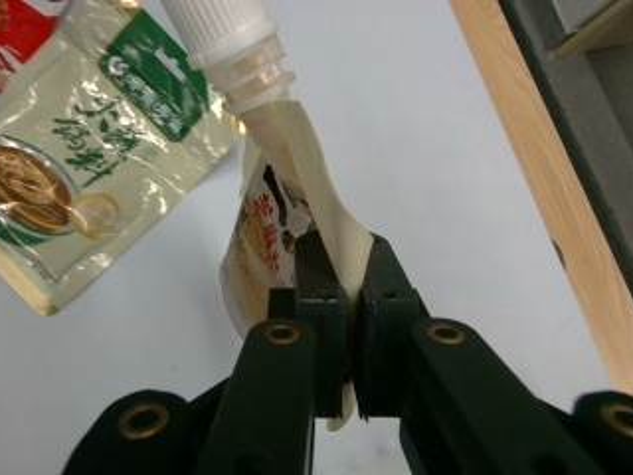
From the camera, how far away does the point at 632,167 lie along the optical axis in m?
1.38

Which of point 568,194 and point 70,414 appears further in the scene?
point 568,194

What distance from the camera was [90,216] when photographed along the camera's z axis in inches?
10.09

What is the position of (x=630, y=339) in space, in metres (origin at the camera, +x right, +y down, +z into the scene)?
(0.293, 0.096, 0.412)

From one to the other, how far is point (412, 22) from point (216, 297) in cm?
30.4

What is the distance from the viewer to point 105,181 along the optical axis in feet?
0.87

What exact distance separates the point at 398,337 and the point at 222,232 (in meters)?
0.23

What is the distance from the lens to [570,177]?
1.437 feet

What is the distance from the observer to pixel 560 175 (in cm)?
43.5

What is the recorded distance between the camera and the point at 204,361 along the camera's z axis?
268 mm

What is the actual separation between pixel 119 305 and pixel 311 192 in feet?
0.71

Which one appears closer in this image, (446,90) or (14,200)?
(14,200)

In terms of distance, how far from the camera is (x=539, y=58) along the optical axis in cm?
137.2

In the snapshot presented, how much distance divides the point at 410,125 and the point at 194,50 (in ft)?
1.00

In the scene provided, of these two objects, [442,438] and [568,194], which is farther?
[568,194]

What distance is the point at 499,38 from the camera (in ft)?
1.49

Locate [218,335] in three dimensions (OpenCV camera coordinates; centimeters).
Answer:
(-6.4, 6.3, 27.4)
